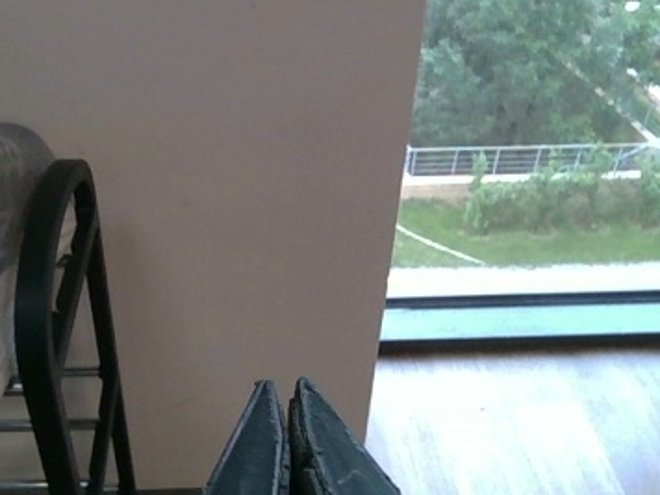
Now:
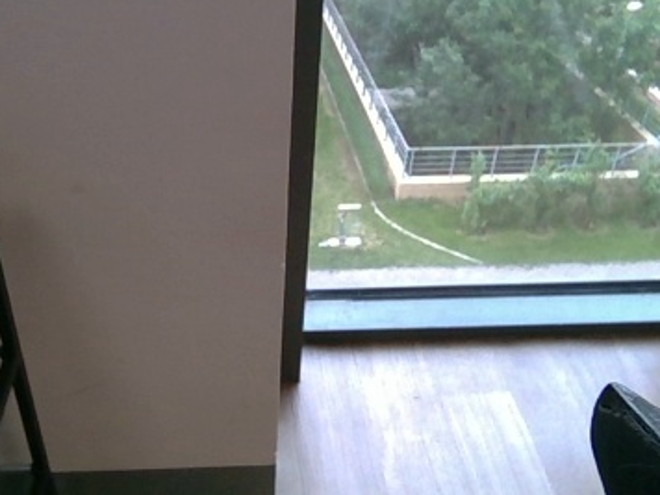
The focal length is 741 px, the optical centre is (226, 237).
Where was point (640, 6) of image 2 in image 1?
[638, 6]
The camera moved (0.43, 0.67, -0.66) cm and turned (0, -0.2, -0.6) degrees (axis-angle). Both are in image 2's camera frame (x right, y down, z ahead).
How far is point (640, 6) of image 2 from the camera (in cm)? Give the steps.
In image 1: (638, 6)
Lens distortion: small
Corrected for the turn = (638, 6) rotated by (0, 0.2, 0.6) degrees = (644, 10)
Disparity in x = 644 - 640 = 4 px, too small to triangulate
Depth by eye ≈ 91.2 cm
